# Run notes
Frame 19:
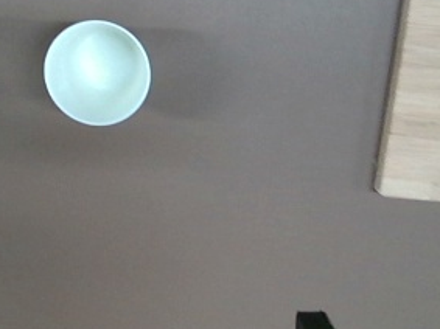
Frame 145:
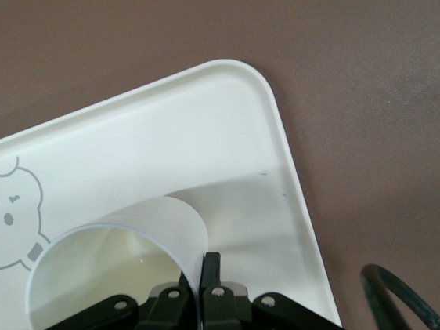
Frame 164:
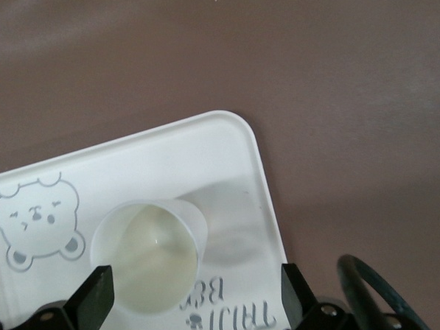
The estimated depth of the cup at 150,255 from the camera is 25.6cm.
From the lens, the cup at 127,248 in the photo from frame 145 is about 20.6cm away.
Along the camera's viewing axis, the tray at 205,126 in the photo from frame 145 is 20.2cm out.
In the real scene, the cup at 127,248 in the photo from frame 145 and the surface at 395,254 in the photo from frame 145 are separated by 17.2cm, point to point.
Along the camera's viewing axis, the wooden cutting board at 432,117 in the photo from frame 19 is 51.1cm out.
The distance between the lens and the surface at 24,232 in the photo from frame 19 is 53.2cm.
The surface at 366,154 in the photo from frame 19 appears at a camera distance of 53.2cm.
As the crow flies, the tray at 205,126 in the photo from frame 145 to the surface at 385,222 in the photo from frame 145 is 12.8cm.
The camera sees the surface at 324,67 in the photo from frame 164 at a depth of 24.9cm.
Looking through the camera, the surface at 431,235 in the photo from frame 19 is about 55.7cm away.
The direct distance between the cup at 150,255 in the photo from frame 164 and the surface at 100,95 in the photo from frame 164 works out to 16.3cm.
